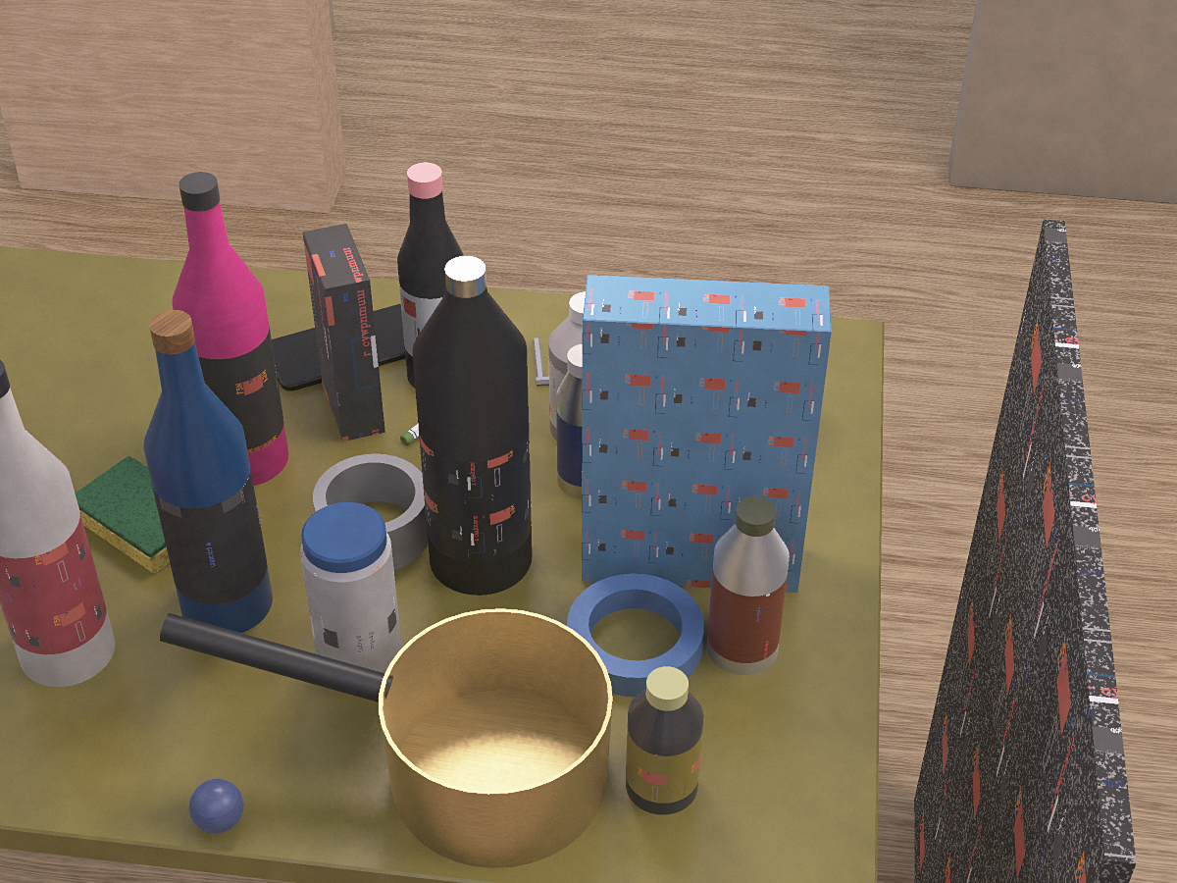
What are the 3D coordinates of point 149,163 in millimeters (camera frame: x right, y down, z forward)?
(-790, -500, 3183)

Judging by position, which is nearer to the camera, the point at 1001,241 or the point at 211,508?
the point at 211,508

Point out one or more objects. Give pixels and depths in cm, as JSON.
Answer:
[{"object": "bottle", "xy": [474, 437], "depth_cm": 136.0}, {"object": "hex key", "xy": [538, 363], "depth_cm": 169.0}]

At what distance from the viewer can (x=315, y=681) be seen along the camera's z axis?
129.7 cm

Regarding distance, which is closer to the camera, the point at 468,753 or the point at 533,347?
the point at 468,753

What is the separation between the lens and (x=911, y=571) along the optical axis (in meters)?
2.580

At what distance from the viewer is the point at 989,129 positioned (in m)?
3.188

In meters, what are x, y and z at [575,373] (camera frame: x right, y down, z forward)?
(-0.011, -0.057, 1.483)

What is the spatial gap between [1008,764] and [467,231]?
184.0 cm

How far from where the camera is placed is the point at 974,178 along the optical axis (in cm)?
326.2

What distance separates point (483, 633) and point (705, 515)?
0.686 feet

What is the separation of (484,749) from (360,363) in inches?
15.18

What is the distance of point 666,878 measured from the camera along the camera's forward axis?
1285mm

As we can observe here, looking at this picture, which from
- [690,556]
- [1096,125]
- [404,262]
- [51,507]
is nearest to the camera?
[51,507]

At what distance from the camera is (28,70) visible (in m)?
3.079

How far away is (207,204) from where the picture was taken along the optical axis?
139.7 cm

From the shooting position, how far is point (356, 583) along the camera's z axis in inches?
51.97

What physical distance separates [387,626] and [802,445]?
0.351 m
